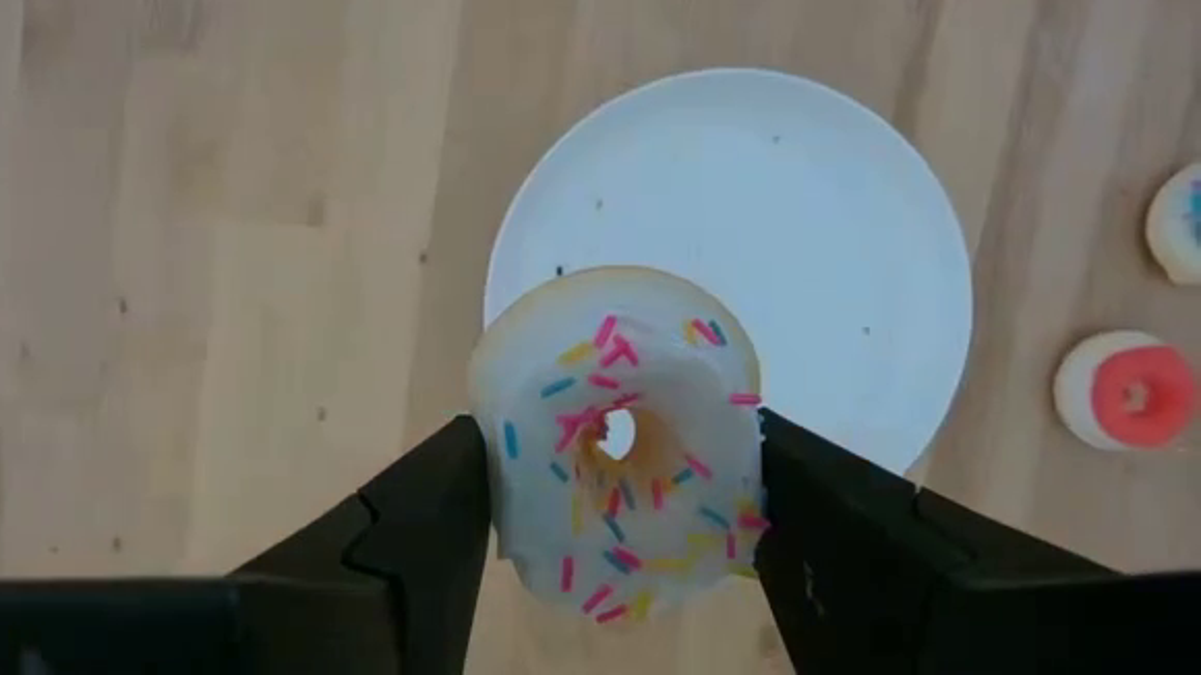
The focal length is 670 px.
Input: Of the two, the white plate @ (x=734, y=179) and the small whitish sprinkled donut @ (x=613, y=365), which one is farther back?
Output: The white plate
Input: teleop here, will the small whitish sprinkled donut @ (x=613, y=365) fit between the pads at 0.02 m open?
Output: No
